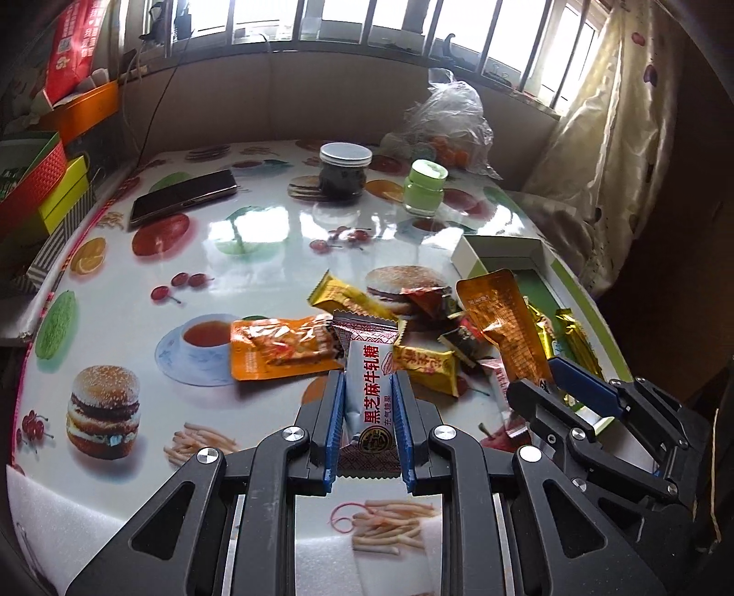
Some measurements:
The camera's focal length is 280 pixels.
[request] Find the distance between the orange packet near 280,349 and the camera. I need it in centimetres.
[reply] 20.4 cm
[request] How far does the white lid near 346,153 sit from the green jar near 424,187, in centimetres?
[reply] 11.1 cm
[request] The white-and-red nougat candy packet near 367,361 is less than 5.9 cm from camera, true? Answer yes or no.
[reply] no
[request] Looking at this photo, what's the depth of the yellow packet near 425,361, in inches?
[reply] 8.0 in
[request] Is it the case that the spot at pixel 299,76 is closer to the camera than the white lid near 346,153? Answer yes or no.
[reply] no
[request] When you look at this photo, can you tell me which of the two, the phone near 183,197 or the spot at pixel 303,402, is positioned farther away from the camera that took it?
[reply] the phone near 183,197
